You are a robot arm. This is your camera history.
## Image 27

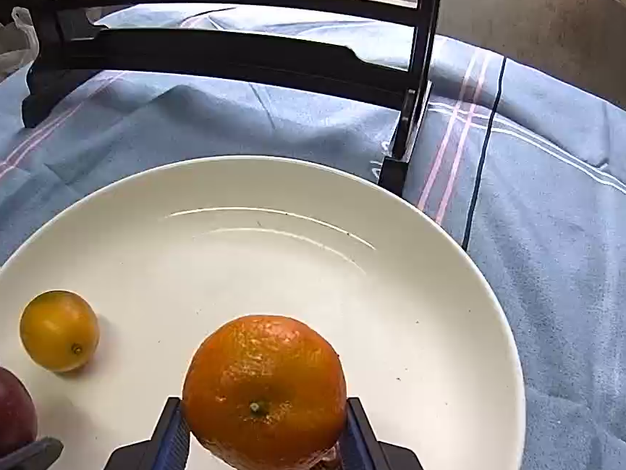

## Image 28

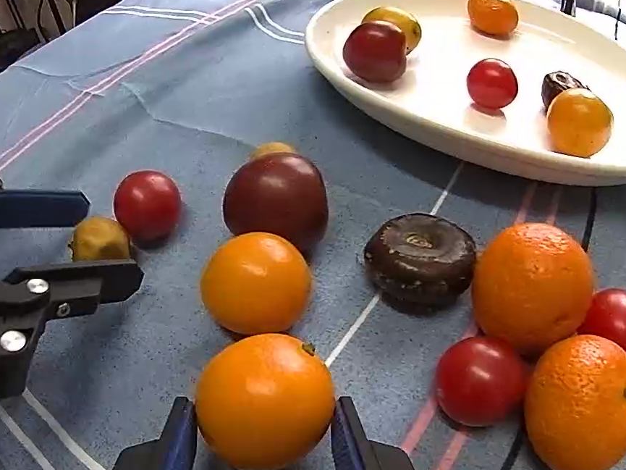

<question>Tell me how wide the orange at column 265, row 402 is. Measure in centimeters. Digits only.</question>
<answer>3.7</answer>
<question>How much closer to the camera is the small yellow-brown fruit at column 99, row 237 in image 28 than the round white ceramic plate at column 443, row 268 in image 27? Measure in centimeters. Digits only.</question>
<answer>3.0</answer>
